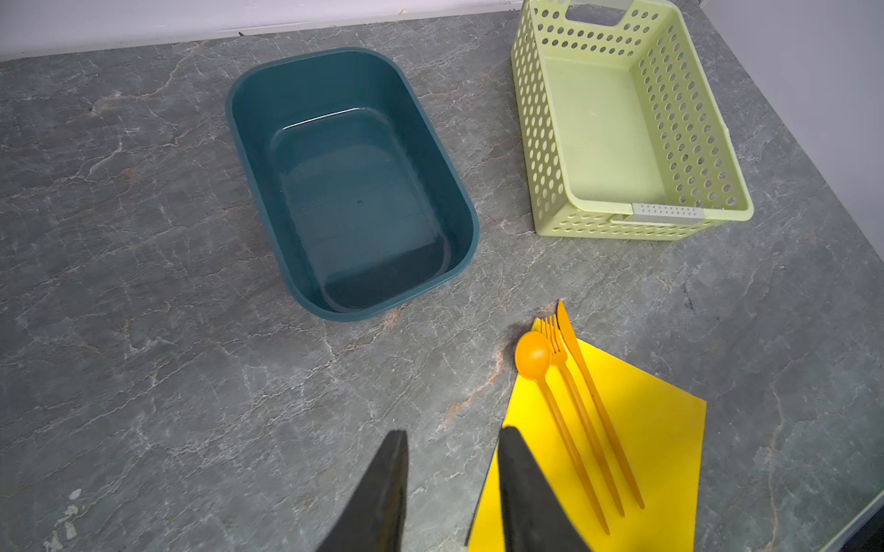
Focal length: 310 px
hand-frame displacement to the pale green perforated basket seen at (633,167) (cm; use signs: + is left and down and forward) ... [-25.2, -1.8, +36.3]
the orange spoon seen at (532,347) vs the orange knife seen at (569,336) closer to fingers ... orange spoon
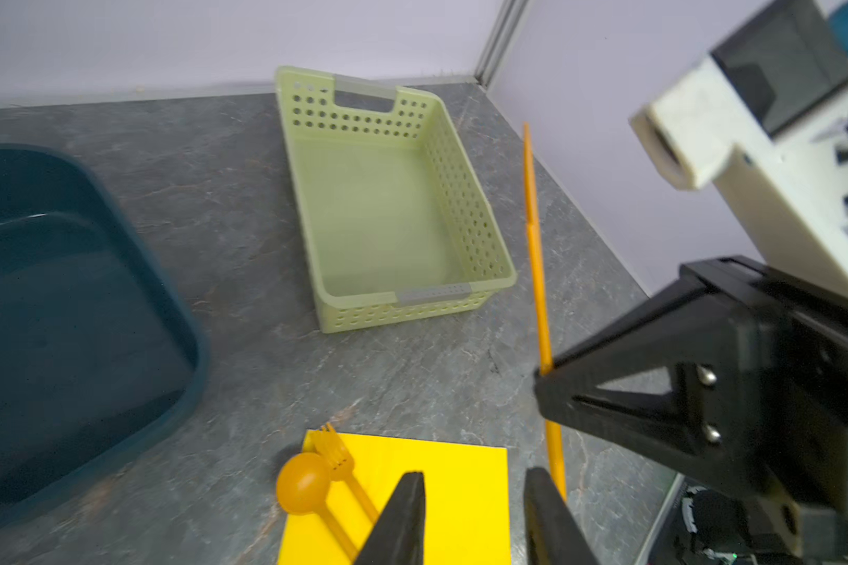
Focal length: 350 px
the pale green perforated basket seen at (401,232) vs the fork seen at (327,443) closer to fingers ... fork
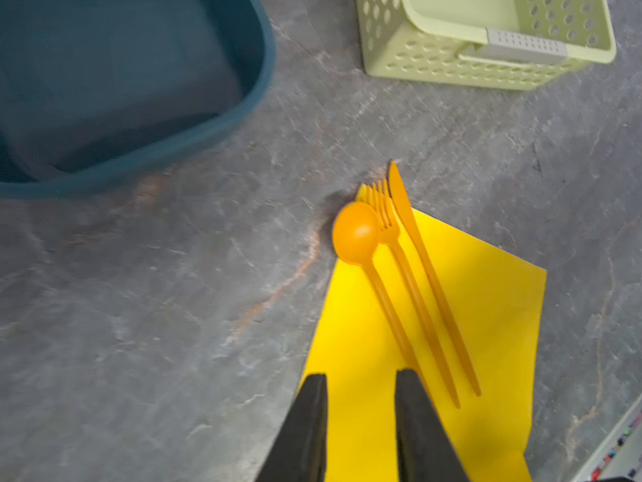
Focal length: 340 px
the pale green perforated basket seen at (482,5) vs the orange knife seen at (397,191) closer to fingers ... orange knife
